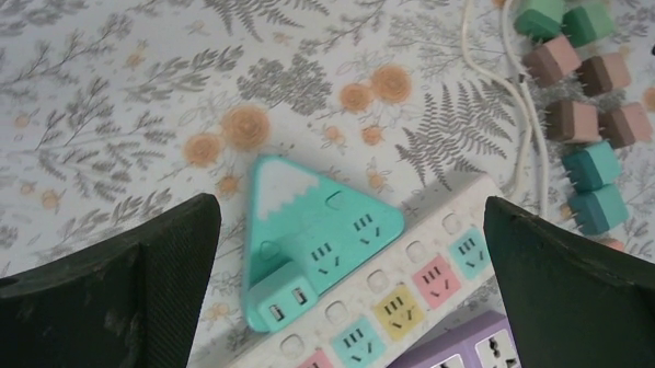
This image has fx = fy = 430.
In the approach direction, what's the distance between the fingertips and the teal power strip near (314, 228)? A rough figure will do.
around 90 mm
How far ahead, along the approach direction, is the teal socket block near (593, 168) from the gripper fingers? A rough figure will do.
around 187 mm
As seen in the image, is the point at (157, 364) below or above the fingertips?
below
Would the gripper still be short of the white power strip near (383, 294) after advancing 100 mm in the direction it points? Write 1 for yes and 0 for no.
0
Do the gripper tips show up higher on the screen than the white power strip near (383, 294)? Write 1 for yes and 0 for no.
1
